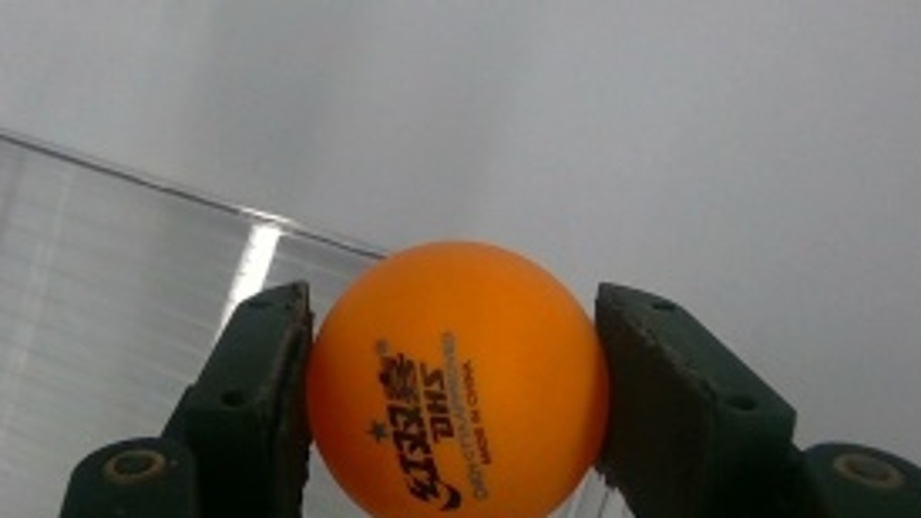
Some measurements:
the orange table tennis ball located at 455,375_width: 3.4cm
